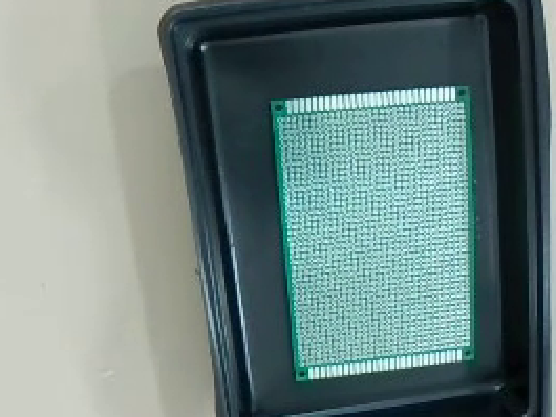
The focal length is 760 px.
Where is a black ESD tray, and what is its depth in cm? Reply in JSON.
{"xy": [246, 51], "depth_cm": 27.8}
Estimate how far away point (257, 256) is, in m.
0.30
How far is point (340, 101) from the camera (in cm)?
28.6
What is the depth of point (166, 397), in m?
0.32
